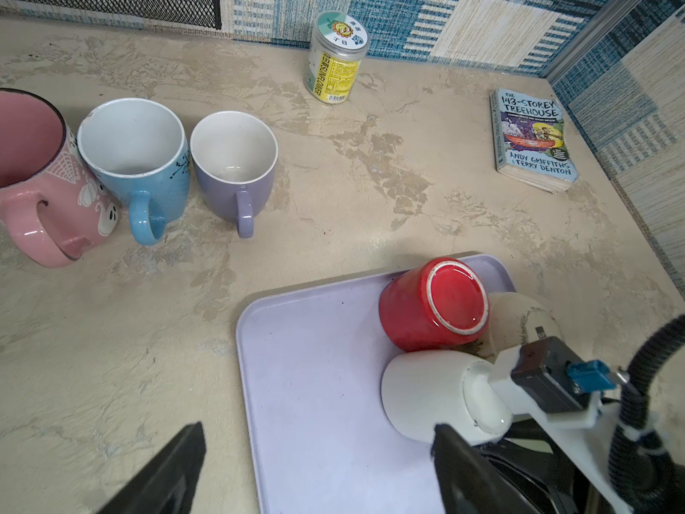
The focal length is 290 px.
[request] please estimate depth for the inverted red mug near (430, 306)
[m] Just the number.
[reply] 0.283
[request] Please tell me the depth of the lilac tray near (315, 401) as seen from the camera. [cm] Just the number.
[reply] 30.0
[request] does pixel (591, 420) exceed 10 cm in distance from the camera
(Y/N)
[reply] Y.
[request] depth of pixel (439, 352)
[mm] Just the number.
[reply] 292
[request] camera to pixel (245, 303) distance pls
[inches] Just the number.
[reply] 12.3
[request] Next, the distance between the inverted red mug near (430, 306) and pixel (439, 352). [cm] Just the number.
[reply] 4.5
